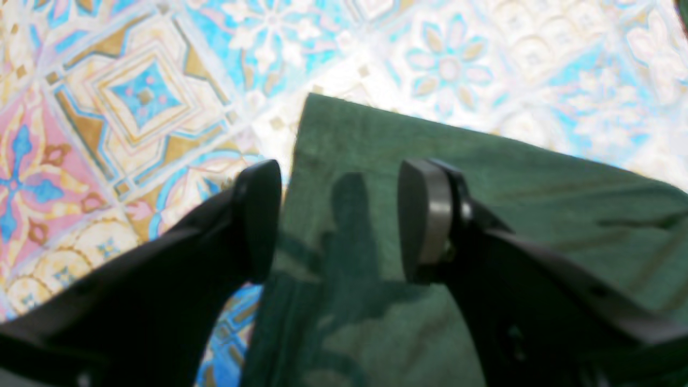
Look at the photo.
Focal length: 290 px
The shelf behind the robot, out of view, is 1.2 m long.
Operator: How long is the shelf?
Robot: The shelf is 1.2 m long.
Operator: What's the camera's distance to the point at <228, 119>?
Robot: 18.3 cm
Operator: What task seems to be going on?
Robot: The gripper seems to be handling a piece of cloth, perhaps to fold or spread it.
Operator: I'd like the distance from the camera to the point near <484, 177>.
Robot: 20.6 cm
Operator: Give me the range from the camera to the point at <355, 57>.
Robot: 19.4 cm
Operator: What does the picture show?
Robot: Two black gripper fingers are over a piece of dark green fabric lying on a surface with a colourful tile pattern.
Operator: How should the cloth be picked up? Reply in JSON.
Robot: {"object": "dark green cloth", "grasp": "pinch an edge or corner between the fingers", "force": "gentle but firm", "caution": "avoid catching the surface underneath"}
